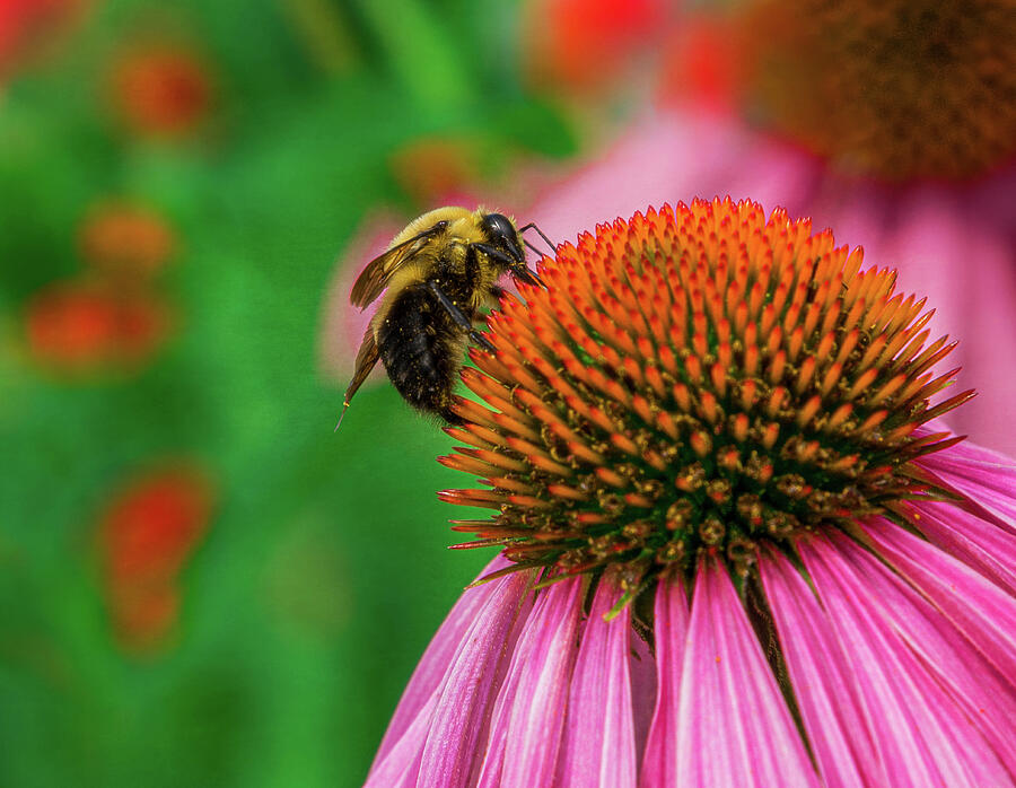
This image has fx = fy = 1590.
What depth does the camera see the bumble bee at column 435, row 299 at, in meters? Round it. 0.11m
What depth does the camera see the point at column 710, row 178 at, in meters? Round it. 0.12m
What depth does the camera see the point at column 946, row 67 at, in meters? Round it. 0.11m
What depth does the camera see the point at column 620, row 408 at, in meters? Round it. 0.09m
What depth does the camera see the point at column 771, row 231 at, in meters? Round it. 0.09m
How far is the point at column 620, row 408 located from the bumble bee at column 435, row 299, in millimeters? 21mm
